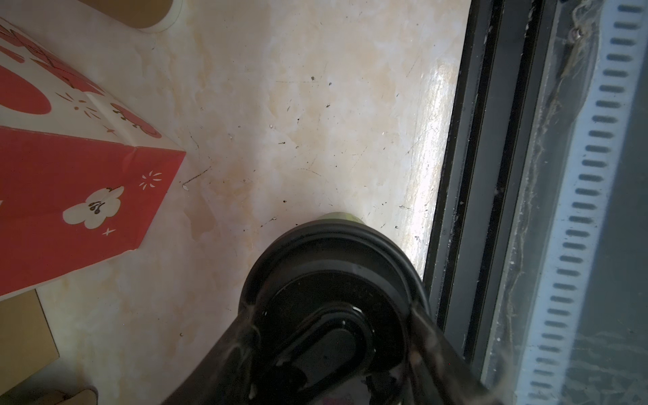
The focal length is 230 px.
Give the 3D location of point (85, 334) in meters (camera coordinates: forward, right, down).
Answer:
(0.244, -0.261, 0.143)

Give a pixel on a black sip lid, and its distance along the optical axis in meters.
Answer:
(330, 280), 0.090 meters

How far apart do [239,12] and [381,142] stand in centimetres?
16.5

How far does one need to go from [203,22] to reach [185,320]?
26.9cm

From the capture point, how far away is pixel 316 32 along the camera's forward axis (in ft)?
0.64

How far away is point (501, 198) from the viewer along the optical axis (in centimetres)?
19.6

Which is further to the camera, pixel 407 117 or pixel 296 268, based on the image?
pixel 407 117

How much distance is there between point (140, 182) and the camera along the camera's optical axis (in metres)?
0.19

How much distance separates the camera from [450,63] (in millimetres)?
190

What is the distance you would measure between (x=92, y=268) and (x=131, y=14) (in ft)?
0.76

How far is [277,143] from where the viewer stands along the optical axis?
0.21 metres

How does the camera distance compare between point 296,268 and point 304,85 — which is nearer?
point 296,268

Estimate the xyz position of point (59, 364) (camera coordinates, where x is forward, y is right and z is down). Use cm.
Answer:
(25.0, -29.5, 17.7)

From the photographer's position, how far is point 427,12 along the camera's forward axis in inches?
7.38

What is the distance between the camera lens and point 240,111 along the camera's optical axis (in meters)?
0.21

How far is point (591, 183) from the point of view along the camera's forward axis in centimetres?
18.6

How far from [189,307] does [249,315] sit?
0.627 ft

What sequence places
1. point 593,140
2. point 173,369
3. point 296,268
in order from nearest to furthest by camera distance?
point 296,268
point 593,140
point 173,369
